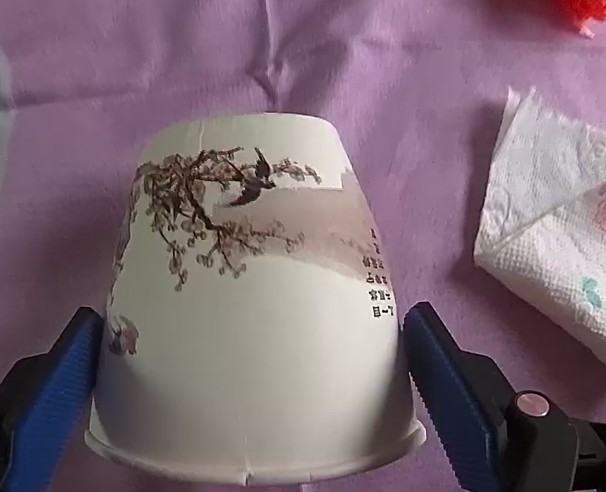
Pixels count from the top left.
[request] Pixel <556, 19> vs pixel <249, 189>: is the first one nearer the camera? Yes or no?
[reply] No
[request] Camera-to-embossed napkin at <590, 236> range?
[reply] About 0.147 m
[request] For pixel <593, 139> and pixel <358, 341>, how much farther from the camera is the first?
[reply] About 0.062 m
[request] What's the range from the camera to pixel <132, 124>?
[reply] About 0.150 m
[request] Let me know the depth of pixel <462, 17>.
[reply] About 0.164 m
